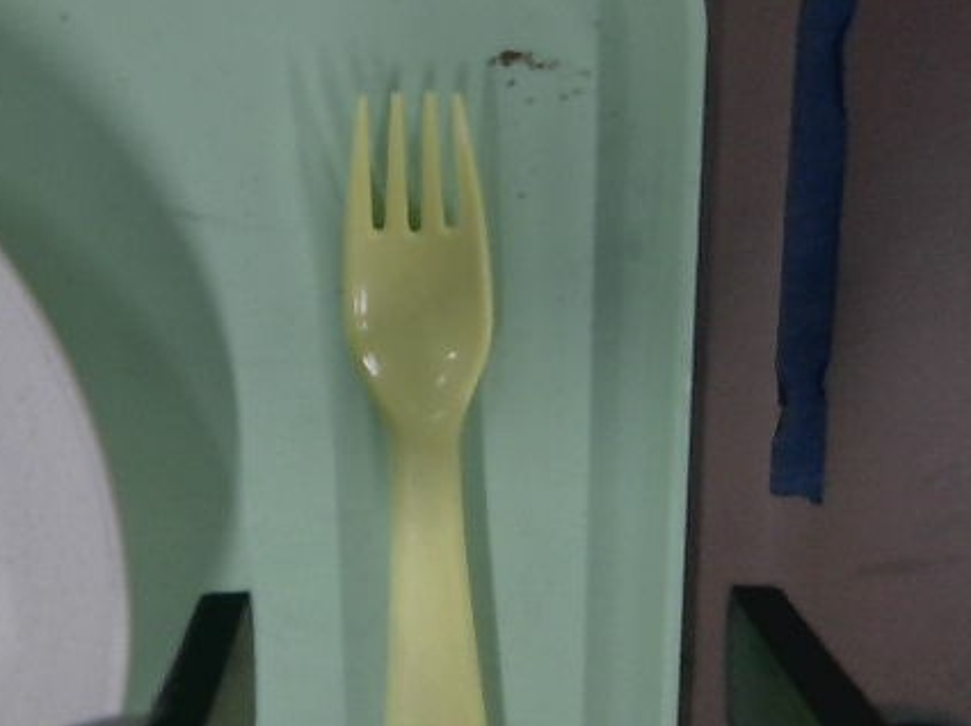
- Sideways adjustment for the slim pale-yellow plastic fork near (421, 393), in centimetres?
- 1.0 centimetres to the left
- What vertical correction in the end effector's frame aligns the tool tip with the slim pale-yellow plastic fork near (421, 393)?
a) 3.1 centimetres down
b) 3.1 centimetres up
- b
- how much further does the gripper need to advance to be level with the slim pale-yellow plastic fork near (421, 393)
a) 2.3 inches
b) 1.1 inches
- b
